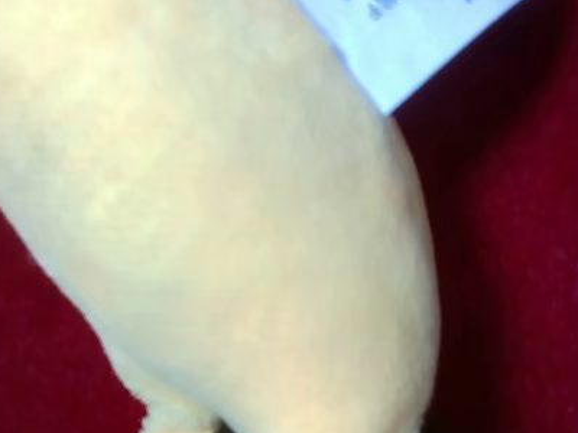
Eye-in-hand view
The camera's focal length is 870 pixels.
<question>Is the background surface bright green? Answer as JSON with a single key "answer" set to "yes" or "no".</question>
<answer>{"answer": "no"}</answer>
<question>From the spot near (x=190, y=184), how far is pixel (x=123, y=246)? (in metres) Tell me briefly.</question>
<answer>Around 0.010 metres.</answer>
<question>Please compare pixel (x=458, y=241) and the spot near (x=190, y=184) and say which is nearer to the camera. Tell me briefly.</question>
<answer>The spot near (x=190, y=184).</answer>
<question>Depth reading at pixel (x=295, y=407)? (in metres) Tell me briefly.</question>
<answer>0.090 metres from the camera.</answer>
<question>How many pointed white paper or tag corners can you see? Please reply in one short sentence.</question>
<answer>There is one white pointed corner in view.</answer>
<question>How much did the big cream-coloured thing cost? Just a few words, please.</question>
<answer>Can't tell from the photo.</answer>
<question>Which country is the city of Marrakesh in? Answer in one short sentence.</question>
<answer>Marrakesh is in Morocco.</answer>
